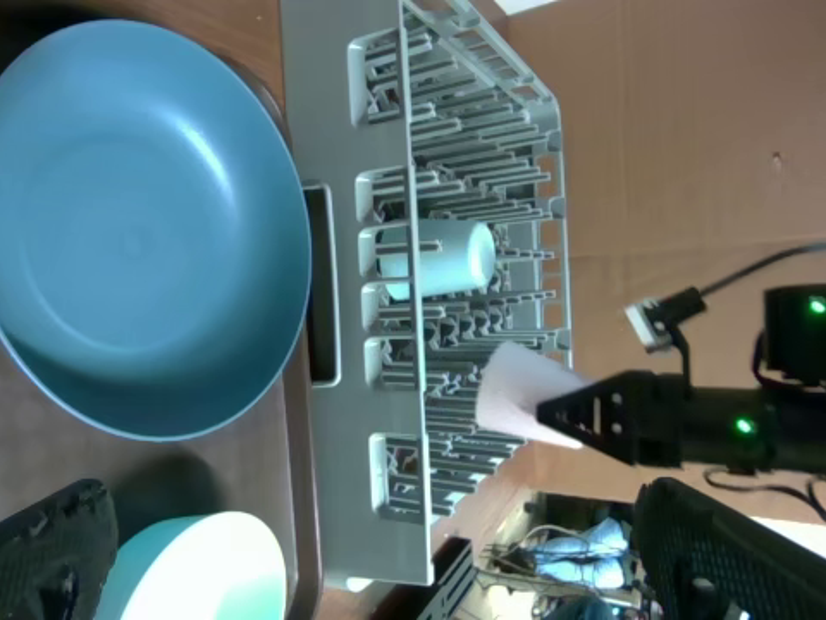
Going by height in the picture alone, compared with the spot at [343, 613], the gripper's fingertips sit higher.
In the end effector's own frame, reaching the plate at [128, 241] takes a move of 133 mm left, 28 mm down and 219 mm forward.
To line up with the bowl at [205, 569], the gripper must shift left.
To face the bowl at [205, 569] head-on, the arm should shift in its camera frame down.
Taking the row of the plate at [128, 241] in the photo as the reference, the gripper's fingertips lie below it.
